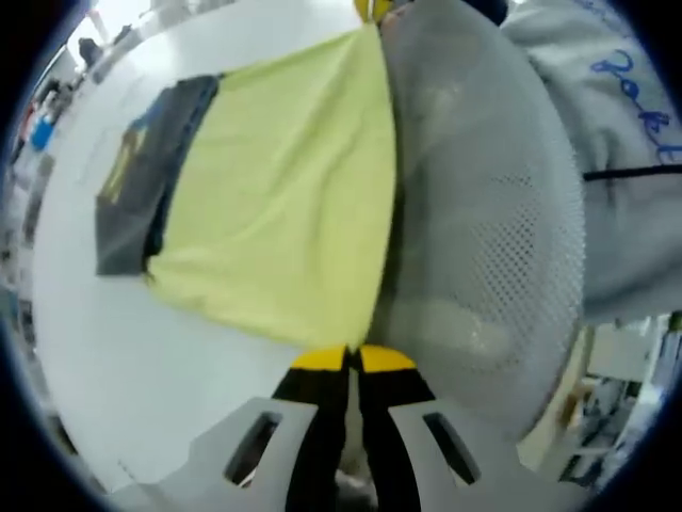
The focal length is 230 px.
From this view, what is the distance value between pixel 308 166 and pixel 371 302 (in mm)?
114

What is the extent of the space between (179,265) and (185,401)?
15.7 cm

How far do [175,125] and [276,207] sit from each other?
230 millimetres

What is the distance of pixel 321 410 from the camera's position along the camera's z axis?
6.2 centimetres

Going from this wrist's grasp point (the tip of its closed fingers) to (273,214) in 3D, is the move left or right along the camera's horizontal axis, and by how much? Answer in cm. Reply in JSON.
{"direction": "left", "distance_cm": 5.7}

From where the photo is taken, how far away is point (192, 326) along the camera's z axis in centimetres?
17.7

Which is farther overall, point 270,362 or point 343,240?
point 270,362

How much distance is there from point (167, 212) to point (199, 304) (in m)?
0.116

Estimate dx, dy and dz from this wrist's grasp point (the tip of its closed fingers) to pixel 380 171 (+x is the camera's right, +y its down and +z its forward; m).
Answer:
(0.025, -0.106, 0.028)

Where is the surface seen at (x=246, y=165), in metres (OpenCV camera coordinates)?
(-0.099, -0.081, 0.192)

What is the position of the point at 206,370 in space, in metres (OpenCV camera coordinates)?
(-0.144, 0.121, 0.171)

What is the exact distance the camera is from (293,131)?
0.597 feet

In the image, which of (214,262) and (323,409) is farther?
(214,262)

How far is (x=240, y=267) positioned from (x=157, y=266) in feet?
0.377

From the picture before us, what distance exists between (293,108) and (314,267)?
6.48 inches

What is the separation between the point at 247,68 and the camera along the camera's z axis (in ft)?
0.710

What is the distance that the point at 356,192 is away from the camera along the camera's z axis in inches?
5.95

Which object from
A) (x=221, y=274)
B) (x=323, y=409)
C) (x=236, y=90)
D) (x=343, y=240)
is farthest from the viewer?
(x=236, y=90)

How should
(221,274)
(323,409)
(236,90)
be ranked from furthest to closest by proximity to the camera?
1. (236,90)
2. (221,274)
3. (323,409)

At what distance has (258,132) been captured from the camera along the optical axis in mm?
199

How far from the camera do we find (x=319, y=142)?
0.172 meters

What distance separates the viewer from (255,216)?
0.582 feet

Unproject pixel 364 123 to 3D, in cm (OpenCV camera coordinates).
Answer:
(1.3, -10.4, 16.5)

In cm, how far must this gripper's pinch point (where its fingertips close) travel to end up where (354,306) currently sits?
1.9

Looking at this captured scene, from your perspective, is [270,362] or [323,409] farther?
[270,362]

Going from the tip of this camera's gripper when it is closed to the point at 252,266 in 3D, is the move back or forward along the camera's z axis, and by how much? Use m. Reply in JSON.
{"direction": "forward", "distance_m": 0.036}

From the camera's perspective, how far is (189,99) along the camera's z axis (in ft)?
0.706
